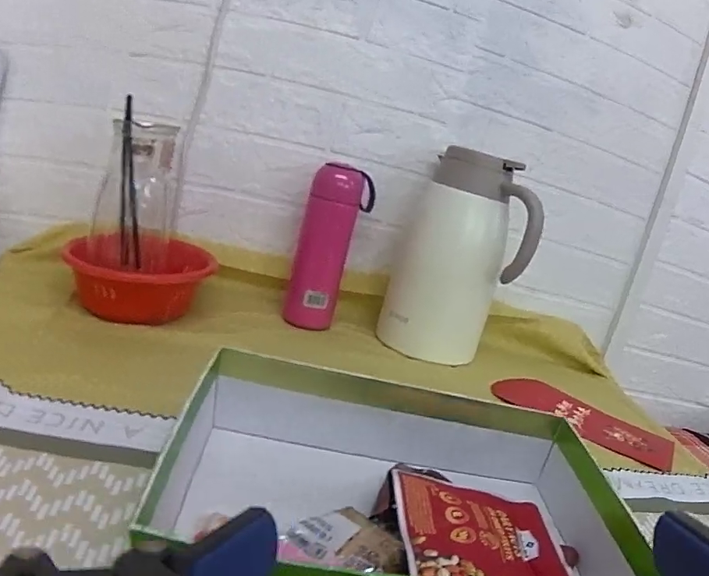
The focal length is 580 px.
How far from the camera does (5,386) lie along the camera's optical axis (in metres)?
0.411

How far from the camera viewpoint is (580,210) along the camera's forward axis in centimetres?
79.0

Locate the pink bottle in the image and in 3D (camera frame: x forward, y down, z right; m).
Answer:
(325,245), at (0.689, -0.050, -0.035)

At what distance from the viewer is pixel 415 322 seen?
694 mm

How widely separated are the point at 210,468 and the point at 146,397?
11.0cm

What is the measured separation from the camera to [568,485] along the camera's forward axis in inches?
15.51

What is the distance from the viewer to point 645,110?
0.754 metres

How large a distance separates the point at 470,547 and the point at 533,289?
565mm

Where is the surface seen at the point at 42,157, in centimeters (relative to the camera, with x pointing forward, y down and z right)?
(68.4, -18.5, -42.2)

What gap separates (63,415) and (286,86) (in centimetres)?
47.4

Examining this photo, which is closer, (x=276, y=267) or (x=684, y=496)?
(x=684, y=496)

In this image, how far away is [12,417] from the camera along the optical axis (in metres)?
0.382

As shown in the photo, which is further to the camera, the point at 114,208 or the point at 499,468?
the point at 114,208

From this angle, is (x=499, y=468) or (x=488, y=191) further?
(x=488, y=191)

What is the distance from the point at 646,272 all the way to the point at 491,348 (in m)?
0.286

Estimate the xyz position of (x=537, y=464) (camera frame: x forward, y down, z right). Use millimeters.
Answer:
(443, 144, 148)

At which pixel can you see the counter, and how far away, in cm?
(25,339), 50.1 cm

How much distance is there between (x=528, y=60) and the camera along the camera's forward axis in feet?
2.363

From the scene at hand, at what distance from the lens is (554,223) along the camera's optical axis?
0.792 meters
